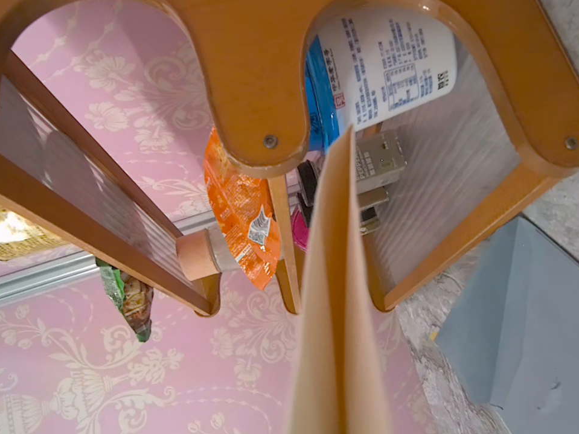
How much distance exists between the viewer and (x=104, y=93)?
45.8 cm

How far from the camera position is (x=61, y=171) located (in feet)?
0.991

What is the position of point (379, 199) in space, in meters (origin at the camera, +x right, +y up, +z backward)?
(0.112, 0.019, -0.491)

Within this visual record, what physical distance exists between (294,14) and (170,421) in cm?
68.0

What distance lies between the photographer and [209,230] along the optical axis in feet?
1.527

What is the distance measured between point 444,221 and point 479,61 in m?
0.178

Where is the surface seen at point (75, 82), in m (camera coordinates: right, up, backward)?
(-0.205, 0.120, -0.435)

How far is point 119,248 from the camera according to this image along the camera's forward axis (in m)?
0.351

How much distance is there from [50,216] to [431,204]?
0.299 metres

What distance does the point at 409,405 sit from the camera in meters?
0.678

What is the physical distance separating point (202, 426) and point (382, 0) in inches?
26.75

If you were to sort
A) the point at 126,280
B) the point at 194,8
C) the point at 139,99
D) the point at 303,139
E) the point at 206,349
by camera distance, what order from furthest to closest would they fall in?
the point at 206,349, the point at 139,99, the point at 126,280, the point at 194,8, the point at 303,139

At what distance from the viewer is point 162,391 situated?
71.7 cm

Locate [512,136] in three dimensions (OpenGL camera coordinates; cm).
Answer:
(11.0, 3.6, -19.1)

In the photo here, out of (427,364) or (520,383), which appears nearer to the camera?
(520,383)

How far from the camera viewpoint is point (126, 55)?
16.72 inches

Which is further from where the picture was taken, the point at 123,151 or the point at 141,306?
the point at 123,151

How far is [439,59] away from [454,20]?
0.170 ft

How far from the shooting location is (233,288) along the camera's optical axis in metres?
0.767

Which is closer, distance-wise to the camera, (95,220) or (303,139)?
(303,139)

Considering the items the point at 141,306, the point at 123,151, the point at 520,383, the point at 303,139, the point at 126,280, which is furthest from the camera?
the point at 123,151

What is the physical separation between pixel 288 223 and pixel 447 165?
0.152 m

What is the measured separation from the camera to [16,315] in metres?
0.774
